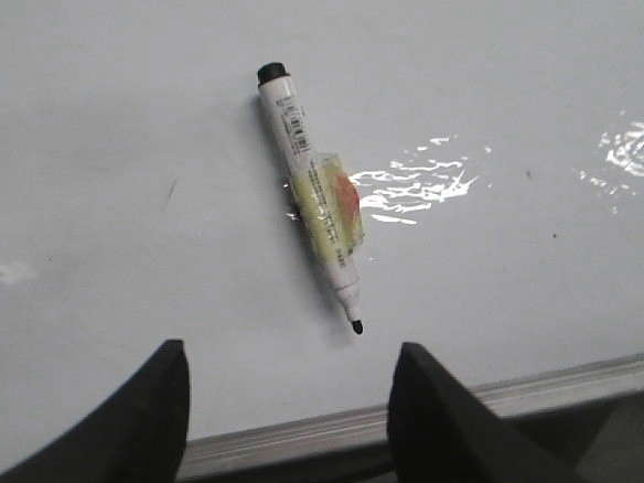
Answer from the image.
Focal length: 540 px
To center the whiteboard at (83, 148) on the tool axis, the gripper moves 0.097 metres left and 0.015 metres up.
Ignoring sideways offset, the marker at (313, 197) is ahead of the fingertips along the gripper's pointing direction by 0.134 metres.
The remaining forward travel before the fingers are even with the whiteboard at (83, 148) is 0.160 metres.
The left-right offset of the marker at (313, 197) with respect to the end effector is 0.012 metres right.
